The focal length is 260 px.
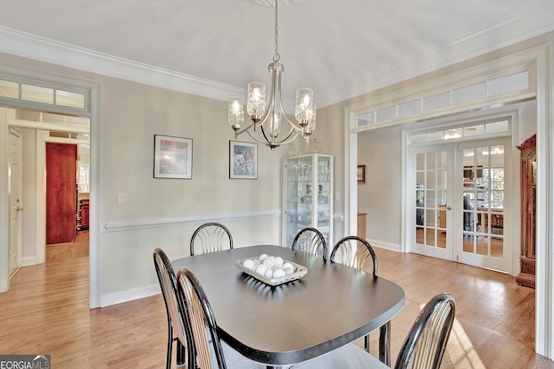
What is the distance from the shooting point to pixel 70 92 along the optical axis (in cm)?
273

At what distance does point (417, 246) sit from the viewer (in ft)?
16.8

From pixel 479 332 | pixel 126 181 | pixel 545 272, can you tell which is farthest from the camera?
pixel 126 181

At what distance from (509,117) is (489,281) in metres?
2.40

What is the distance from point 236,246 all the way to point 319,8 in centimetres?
297

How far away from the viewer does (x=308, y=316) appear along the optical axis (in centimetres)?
120

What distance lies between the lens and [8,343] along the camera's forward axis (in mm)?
2162

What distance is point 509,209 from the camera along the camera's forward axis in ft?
13.0

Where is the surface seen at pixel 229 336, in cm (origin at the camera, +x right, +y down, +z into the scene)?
(-19, 60, 105)

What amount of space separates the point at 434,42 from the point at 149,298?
4.00 metres

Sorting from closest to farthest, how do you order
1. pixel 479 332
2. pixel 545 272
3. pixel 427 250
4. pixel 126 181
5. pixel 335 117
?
pixel 545 272 < pixel 479 332 < pixel 126 181 < pixel 335 117 < pixel 427 250

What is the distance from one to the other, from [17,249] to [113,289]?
7.89ft

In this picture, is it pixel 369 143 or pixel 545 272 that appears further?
pixel 369 143

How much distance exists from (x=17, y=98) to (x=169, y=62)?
1.41 m

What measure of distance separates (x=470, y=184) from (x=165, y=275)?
491 cm

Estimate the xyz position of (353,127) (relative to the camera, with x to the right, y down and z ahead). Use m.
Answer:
(1.04, -0.77, 3.56)

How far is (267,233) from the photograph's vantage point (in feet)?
13.4

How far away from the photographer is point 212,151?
3.57m

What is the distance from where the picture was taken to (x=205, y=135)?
3512 mm

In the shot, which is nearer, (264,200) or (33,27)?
(33,27)

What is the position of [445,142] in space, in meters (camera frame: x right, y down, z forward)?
(2.98, -0.75, 4.64)

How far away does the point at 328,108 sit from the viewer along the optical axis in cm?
392

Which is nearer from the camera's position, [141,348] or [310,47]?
[141,348]
